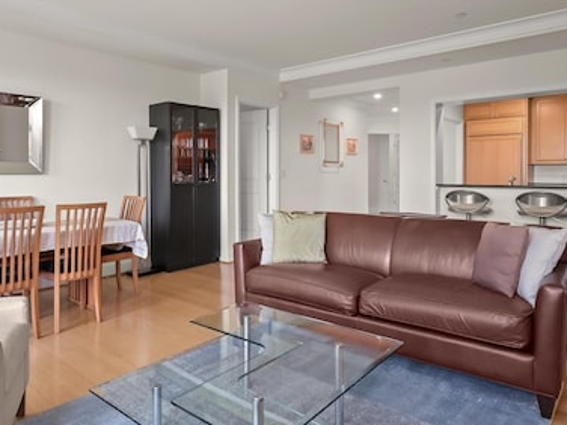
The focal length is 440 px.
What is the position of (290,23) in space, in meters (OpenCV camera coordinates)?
(0.06, -1.86, 4.16)

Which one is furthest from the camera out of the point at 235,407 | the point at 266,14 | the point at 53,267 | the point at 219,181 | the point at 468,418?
the point at 219,181

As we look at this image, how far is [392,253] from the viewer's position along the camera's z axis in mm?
3265

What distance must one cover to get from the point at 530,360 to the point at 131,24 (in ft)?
13.4

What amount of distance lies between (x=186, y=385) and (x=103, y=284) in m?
2.97

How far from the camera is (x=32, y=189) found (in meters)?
4.22

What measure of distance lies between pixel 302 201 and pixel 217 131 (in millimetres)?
2091

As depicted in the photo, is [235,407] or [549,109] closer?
[235,407]

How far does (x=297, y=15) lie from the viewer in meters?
3.96

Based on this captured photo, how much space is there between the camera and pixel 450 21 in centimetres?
419

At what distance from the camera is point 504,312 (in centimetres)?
229

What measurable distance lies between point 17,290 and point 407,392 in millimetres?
2698

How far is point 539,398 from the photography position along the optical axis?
7.41ft

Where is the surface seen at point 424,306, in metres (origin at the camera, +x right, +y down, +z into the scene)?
(0.76, 0.51, 2.51)

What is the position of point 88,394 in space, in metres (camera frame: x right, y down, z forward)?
(-1.03, 0.95, 2.32)

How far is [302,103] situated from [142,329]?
15.6ft

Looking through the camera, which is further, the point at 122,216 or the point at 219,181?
the point at 219,181

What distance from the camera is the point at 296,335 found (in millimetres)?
2406

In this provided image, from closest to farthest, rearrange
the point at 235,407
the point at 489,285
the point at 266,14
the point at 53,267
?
1. the point at 235,407
2. the point at 489,285
3. the point at 53,267
4. the point at 266,14

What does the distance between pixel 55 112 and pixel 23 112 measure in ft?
1.03

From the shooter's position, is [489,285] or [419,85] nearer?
[489,285]

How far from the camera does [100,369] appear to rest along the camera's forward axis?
2.57 meters

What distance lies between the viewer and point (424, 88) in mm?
5780
